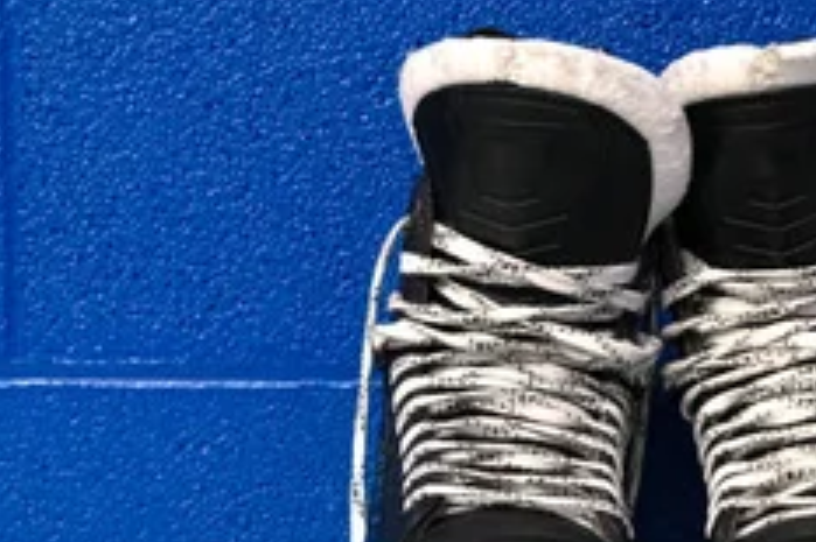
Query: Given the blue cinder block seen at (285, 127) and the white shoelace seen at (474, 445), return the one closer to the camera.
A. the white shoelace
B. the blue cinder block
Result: A. the white shoelace
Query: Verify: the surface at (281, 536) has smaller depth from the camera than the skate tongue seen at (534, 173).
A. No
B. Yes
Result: A. No
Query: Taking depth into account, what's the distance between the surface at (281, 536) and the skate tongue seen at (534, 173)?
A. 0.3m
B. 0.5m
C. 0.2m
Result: A. 0.3m
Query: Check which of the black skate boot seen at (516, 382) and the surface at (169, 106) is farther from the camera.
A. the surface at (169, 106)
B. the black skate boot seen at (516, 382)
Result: A. the surface at (169, 106)
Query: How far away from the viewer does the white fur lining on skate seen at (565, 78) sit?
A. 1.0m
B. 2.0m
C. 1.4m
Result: C. 1.4m
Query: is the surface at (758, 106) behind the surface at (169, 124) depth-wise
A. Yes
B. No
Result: B. No
